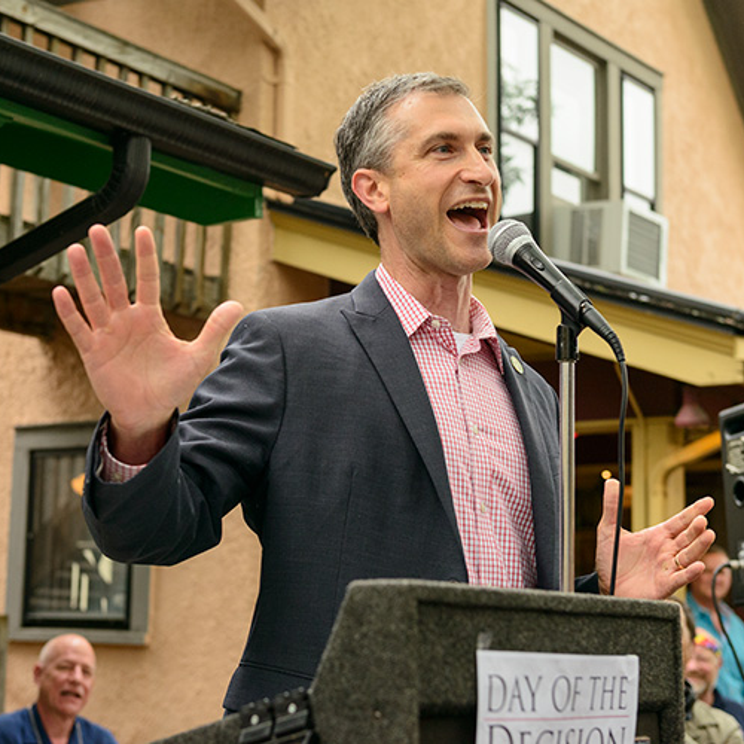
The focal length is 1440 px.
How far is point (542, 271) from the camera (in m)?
2.480
